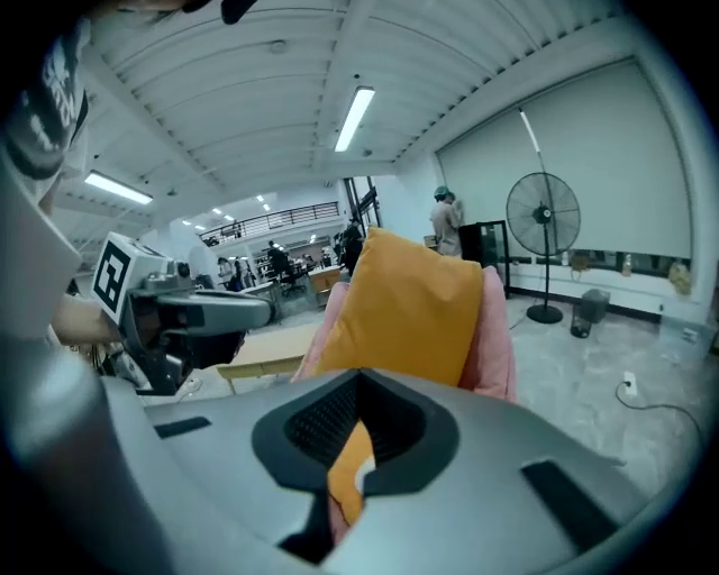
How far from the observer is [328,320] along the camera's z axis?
25.41 inches

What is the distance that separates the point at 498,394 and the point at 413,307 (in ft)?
0.92

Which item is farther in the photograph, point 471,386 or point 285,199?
point 285,199

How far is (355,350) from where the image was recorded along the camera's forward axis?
367 mm

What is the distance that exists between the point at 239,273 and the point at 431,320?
403.1 centimetres

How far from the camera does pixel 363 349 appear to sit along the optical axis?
0.37m

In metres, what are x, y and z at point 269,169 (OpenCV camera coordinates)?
(-1.671, -2.169, 2.559)

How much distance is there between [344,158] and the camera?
2932 mm

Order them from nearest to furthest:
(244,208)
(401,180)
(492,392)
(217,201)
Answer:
(492,392)
(217,201)
(401,180)
(244,208)

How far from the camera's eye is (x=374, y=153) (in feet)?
9.63

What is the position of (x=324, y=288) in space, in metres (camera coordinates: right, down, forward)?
(-0.663, 0.050, 3.167)

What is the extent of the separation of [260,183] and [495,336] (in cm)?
401.2

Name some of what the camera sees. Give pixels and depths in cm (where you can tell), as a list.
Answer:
- flower cushion (349, 465)
- orange pillow (411, 310): 38.7 cm

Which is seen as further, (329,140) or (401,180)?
(401,180)

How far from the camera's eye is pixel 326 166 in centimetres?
306.6

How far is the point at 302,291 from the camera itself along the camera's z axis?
404.4cm

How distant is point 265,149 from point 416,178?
2853 mm

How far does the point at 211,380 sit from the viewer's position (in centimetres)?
145.1
